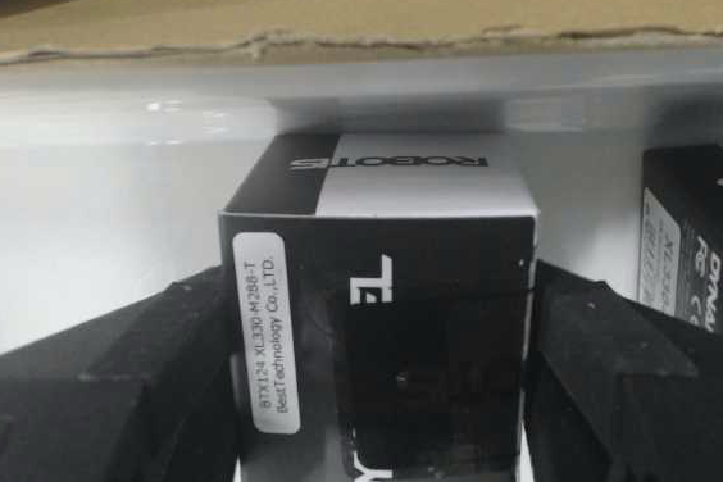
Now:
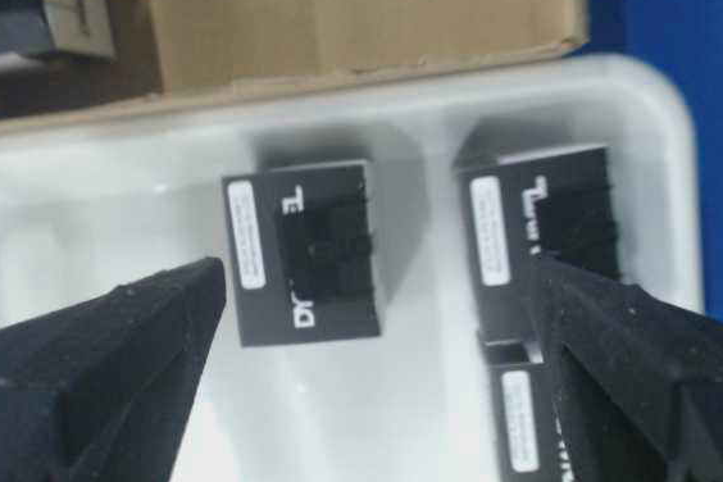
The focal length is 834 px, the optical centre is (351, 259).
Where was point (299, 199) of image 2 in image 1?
[385, 281]
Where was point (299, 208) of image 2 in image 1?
[383, 297]
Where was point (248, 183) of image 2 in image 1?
[275, 240]
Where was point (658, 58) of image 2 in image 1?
out of view
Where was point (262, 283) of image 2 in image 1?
[293, 426]
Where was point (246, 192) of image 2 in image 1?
[272, 258]
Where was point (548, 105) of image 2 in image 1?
out of view
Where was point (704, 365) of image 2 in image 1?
on the gripper
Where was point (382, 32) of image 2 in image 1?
out of view
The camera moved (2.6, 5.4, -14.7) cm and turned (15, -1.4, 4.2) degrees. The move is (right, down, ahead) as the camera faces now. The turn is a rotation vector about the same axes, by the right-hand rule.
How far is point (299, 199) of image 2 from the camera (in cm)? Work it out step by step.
In image 1: (385, 281)
Lens distortion: small
Without the rotation = (385, 281) rotated by (-15, 1.4, -4.2) degrees = (417, 503)
Parallax in y = 503 − 199 = 304 px
Pixels from centre = 503 − 259 = 244 px
Depth = (focal length × move down − pixels from centre × move ahead) ÷ parallax = (834 × 5.4 − 244 × (-14.7)) ÷ 304 = (4503.6 − (-3586.8)) ÷ 304 = 8090.4 ÷ 304 = 26.6 cm
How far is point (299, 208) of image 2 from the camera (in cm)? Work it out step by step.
In image 1: (383, 297)
Lens distortion: small
Without the rotation = (383, 297) rotated by (-15, 1.4, -4.2) degrees = (417, 520)
Parallax in y = 520 − 208 = 312 px
Pixels from centre = 520 − 259 = 261 px
Depth = (focal length × move down − pixels from centre × move ahead) ÷ parallax = (834 × 5.4 − 261 × (-14.7)) ÷ 312 = (4503.6 − (-3836.7)) ÷ 312 = 8340.3 ÷ 312 = 26.7 cm
